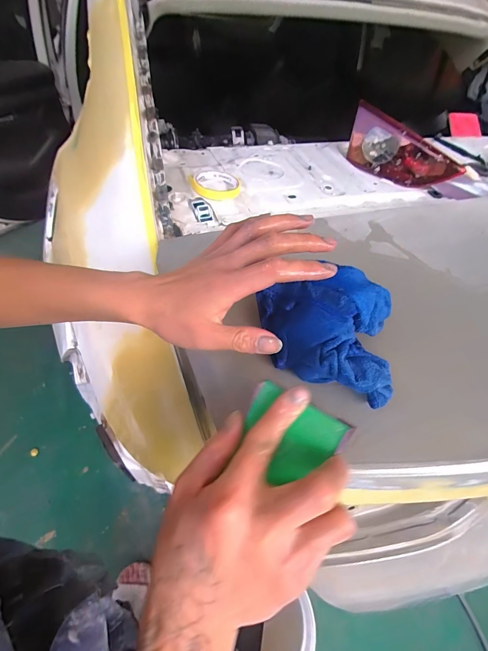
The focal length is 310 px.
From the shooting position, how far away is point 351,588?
0.38m

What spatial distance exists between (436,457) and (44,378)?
5.200 ft

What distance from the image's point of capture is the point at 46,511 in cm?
115.7

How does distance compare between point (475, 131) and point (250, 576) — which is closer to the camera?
point (250, 576)

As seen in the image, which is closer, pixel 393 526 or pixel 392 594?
pixel 393 526

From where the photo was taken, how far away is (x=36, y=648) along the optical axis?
0.998ft

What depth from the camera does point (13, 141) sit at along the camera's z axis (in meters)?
1.25

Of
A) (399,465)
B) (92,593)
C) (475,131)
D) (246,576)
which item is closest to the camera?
(246,576)

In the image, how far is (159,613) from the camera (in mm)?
188

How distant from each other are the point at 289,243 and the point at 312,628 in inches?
39.41

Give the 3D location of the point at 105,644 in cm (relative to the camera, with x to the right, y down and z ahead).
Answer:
(-16.0, 36.6, 35.5)

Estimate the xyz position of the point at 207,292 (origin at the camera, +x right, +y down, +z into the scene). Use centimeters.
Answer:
(-3.0, -2.6, 25.2)

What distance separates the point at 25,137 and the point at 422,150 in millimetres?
1464

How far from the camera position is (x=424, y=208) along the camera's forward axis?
519 mm

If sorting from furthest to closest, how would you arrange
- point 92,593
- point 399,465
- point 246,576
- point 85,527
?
point 85,527 → point 92,593 → point 399,465 → point 246,576

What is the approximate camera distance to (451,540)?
341mm

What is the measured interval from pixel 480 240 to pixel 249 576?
0.51 metres

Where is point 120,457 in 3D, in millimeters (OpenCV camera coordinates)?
(-249, 265, 623)

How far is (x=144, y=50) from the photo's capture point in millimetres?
601

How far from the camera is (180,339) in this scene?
0.26 meters

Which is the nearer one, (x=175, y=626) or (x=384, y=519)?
(x=175, y=626)

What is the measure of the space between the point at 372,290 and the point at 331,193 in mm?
458

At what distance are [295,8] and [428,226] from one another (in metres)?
0.67
